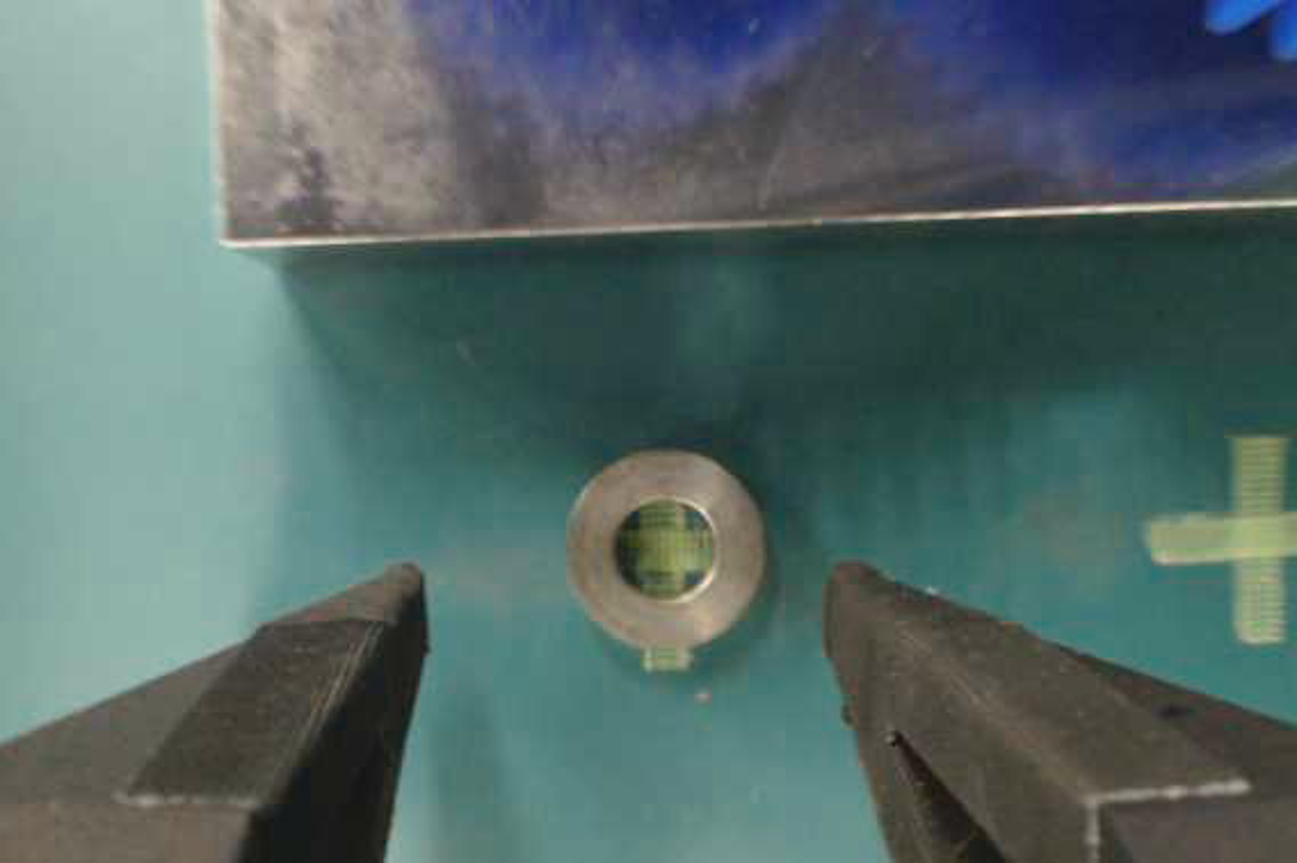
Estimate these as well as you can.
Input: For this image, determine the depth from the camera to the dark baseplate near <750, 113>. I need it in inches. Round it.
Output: About 6 inches
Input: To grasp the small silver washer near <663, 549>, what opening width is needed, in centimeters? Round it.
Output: About 2 centimeters
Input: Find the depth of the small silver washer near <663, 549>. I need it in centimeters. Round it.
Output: About 18 centimeters
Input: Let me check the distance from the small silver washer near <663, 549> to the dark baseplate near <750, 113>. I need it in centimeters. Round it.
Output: About 5 centimeters
